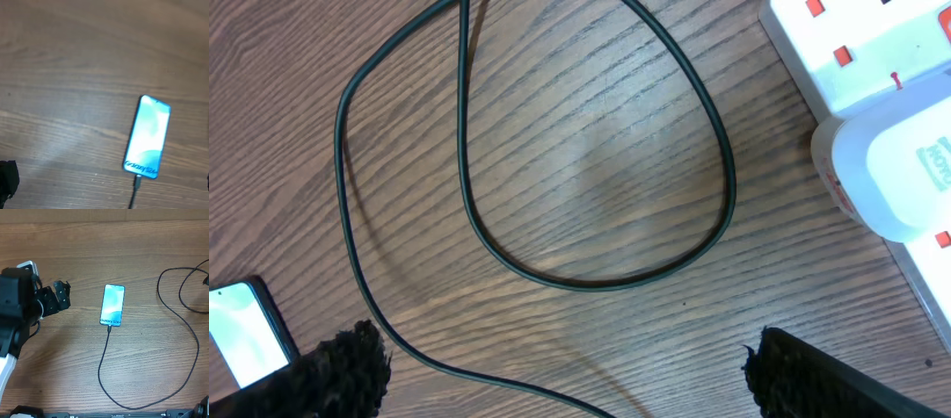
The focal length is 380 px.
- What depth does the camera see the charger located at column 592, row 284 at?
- 224 mm
